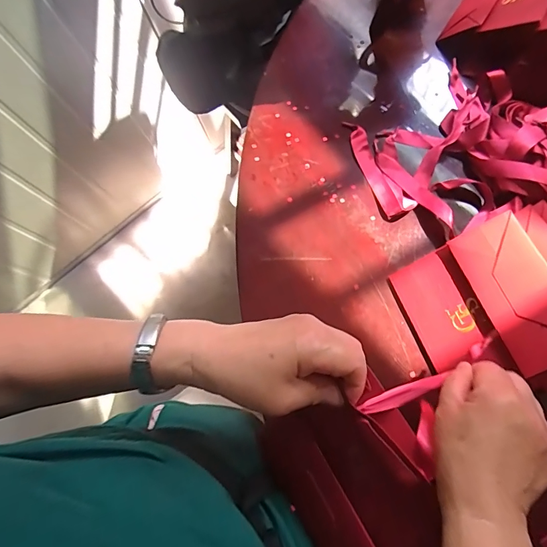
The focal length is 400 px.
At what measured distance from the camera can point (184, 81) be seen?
0.795m

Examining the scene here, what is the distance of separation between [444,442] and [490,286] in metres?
0.154

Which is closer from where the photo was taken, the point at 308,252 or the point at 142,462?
the point at 142,462

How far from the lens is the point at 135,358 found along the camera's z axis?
11.60 inches

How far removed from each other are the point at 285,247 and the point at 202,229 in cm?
116.2

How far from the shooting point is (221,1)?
0.632 metres

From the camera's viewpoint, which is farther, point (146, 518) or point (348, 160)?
point (348, 160)

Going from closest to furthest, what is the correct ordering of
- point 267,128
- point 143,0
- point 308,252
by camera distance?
point 308,252 → point 267,128 → point 143,0

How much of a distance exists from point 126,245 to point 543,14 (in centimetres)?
138.3

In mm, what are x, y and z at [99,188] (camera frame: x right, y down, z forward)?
(-531, -284, 1334)

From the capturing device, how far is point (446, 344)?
1.240 ft

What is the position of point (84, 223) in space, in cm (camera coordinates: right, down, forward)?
(-60.6, -18.3, 143.0)

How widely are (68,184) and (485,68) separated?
121.4 cm

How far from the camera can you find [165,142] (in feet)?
4.220

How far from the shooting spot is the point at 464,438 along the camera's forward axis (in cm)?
26.8

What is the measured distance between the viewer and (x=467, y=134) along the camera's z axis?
0.429 metres

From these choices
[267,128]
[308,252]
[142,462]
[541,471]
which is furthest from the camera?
[267,128]

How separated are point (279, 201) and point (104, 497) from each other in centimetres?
29.9

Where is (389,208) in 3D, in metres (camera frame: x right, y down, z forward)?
(0.133, -0.076, 0.429)

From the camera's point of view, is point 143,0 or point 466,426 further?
point 143,0

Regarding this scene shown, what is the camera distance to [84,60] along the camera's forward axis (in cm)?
93.1

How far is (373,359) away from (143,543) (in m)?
0.231

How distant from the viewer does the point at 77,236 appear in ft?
4.790
